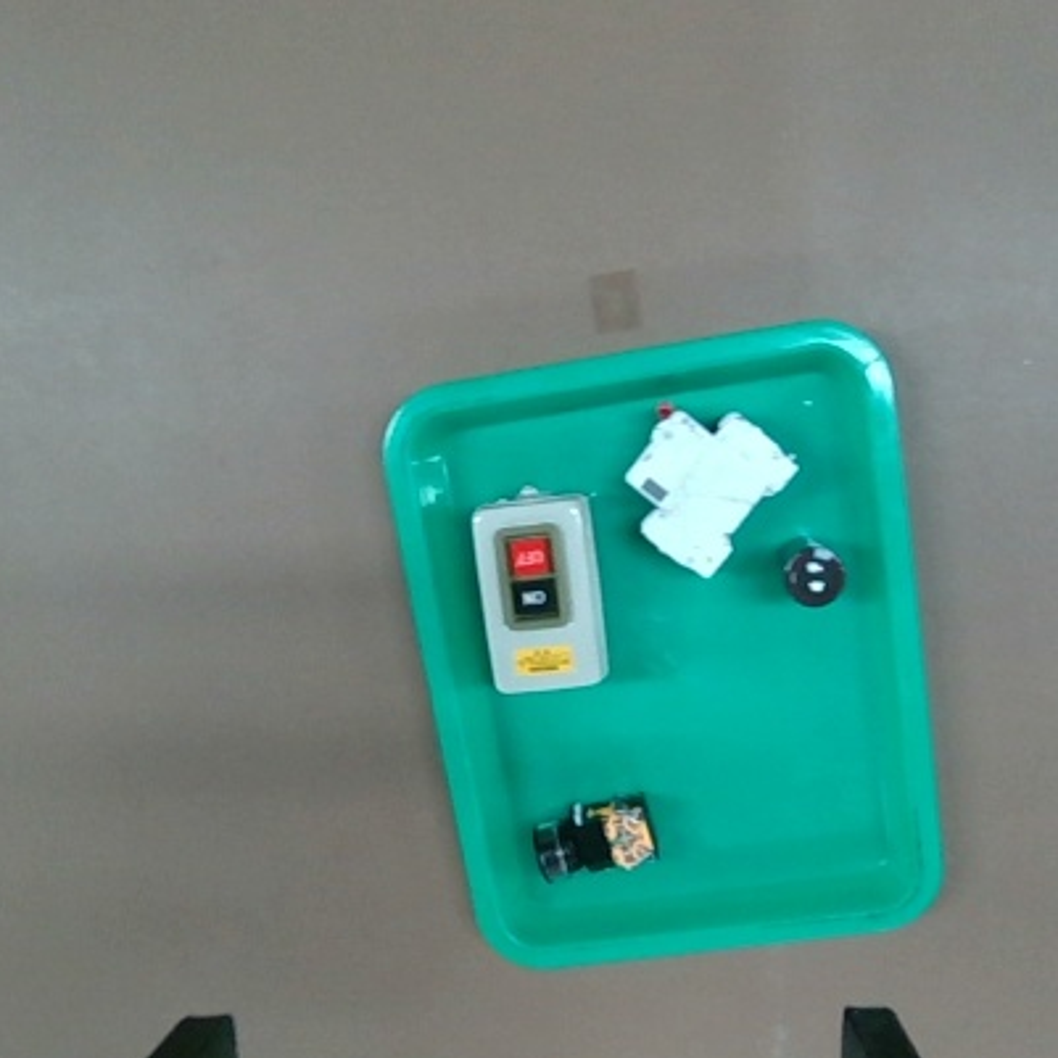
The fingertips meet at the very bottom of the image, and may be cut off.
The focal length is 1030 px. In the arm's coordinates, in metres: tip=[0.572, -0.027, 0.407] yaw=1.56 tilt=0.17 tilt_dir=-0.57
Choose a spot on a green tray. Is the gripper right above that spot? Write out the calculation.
Green tray: at (769, 718)
Going straight down, the gripper lands at: (657, 588)
Gap right in the picture ≈ 0.062 m
Gap up in the picture ≈ -0.074 m
Picture right, in the arm's axes = (cos(yaw), sin(yaw)) = (cos(1.56), sin(1.56)) = (0.011, 1.000)
Picture up, in the arm's axes = (-sin(yaw), cos(yaw)) = (-1.000, 0.011)
Move = gap right × picture right + gap up × picture up = 0.062 × (0.011, 1.000) + (-0.074) × (-1.000, 0.011) = (0.075, 0.061) m
Target = tip + move = (0.572, -0.027) + (0.075, 0.061) = (0.647, 0.034) m
Length of the move = √(0.075² + 0.061²) = 0.097 m
Lined up (within 0.02 m)? 0.097 ≥ 0.02, so no
